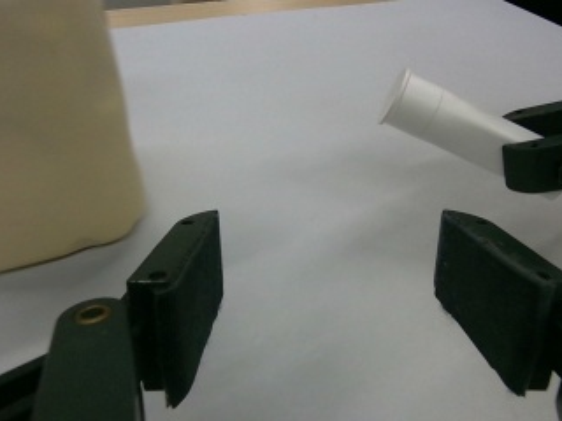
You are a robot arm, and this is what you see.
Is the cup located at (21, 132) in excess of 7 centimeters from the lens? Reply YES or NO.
YES.
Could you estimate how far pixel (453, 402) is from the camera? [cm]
14.8 centimeters.
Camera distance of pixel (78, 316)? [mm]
67 millimeters.
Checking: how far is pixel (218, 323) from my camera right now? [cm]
16.2 centimeters.
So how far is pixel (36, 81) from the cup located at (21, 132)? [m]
0.018 meters.
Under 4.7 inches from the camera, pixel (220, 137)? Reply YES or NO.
NO.
